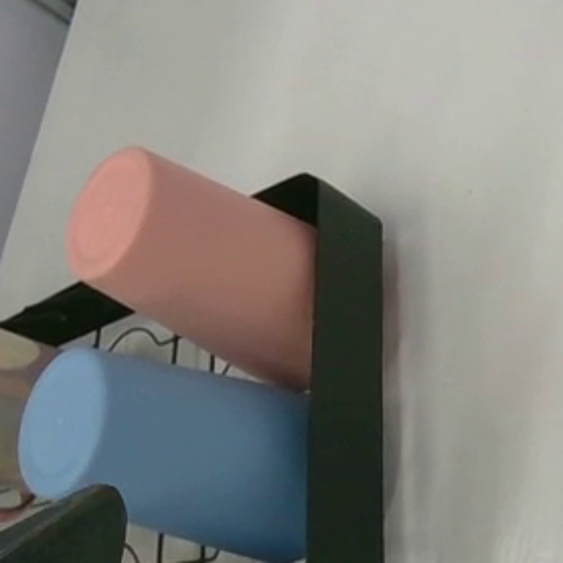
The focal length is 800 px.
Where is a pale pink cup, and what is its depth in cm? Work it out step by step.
Position in the image: (207, 262)
Opposite edges: (76, 203), (310, 314)
Span in the image = sqrt((310 - 76)**2 + (314 - 203)**2) = 259 px
Real span ~ 11.2 cm
Depth = focal length * real span / span in the image = 800 * 11.2 / 259 = 34.6 cm
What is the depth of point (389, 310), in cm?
42.4
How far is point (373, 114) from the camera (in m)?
0.472
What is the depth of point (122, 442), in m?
0.291
